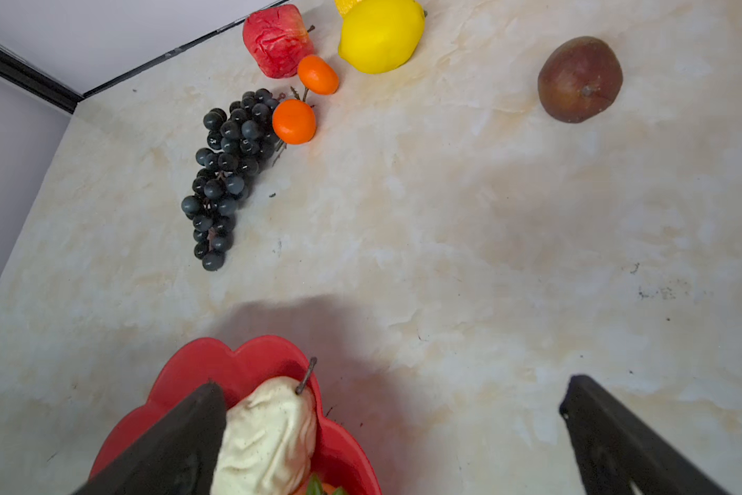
Left/right offset of the bowl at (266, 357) with respect to the end effector?
Answer: The horizontal offset in the image from the tool tip to the bowl is 3.6 inches to the left.
Left/right offset of the lemon at (384, 22) with respect to the end effector?
Answer: The horizontal offset in the image from the tool tip to the lemon at (384, 22) is 0.5 inches to the left.
Left/right offset of the dark fruit at (581, 79) with respect to the end effector?
Answer: The horizontal offset in the image from the tool tip to the dark fruit at (581, 79) is 4.7 inches to the right.
